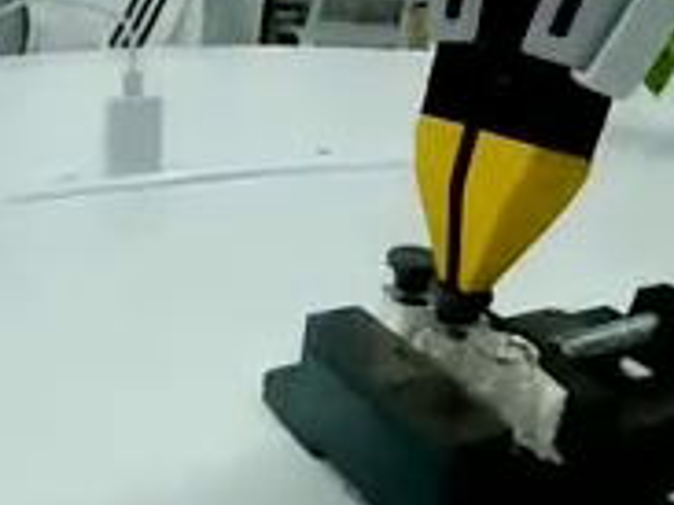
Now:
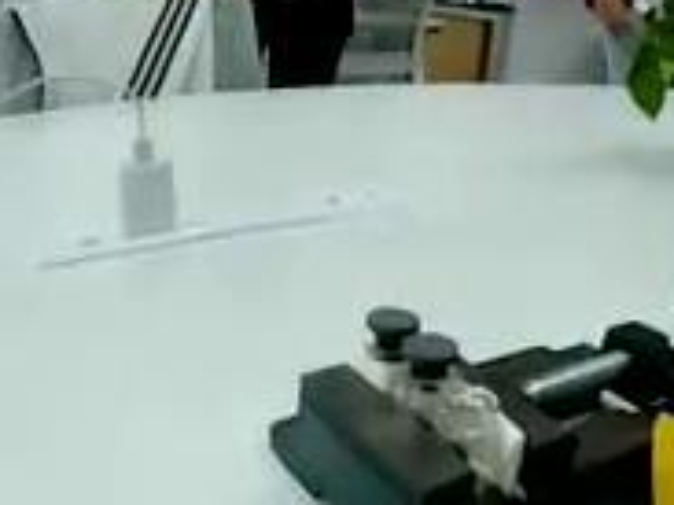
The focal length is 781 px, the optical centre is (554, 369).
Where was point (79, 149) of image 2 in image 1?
[64, 83]
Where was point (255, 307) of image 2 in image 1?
[246, 252]
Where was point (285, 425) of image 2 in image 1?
[283, 374]
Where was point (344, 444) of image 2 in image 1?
[356, 395]
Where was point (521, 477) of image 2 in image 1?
[558, 439]
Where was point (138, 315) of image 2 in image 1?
[119, 253]
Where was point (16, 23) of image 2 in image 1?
out of view
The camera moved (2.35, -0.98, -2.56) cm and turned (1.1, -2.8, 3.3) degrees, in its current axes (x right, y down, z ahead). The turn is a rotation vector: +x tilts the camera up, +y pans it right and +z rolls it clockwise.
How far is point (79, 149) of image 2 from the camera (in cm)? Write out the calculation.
In image 1: (64, 83)
Lens distortion: too large to triangulate
Estimated depth ≈ 70.7 cm
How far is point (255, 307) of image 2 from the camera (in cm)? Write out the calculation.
In image 1: (246, 252)
Lens distortion: too large to triangulate
Estimated depth ≈ 41.6 cm
